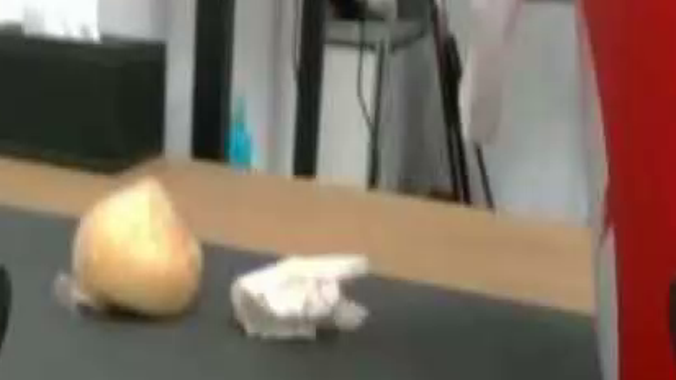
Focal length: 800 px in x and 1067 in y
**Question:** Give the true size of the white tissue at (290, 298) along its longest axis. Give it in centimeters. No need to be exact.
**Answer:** approx. 7 cm

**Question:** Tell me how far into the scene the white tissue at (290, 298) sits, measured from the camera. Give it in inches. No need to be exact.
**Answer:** approx. 19 in

